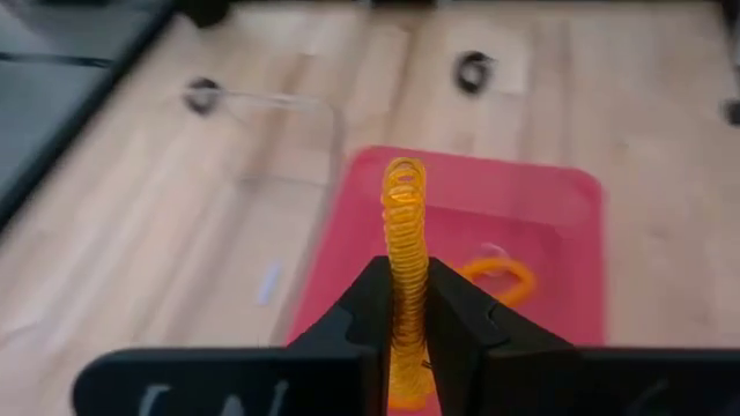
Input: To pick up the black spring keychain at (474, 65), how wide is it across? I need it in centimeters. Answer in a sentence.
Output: Measured across, the black spring keychain at (474, 65) comes to 4.7cm.
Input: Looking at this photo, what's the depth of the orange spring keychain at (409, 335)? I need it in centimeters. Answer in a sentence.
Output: The distance from the camera to the orange spring keychain at (409, 335) is 9.6cm.
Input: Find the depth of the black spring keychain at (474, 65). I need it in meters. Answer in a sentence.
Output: The black spring keychain at (474, 65) appears at a camera distance of 0.452m.
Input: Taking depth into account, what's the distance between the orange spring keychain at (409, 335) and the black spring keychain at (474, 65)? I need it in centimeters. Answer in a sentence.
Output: The distance separating the orange spring keychain at (409, 335) and the black spring keychain at (474, 65) is roughly 42.8cm.
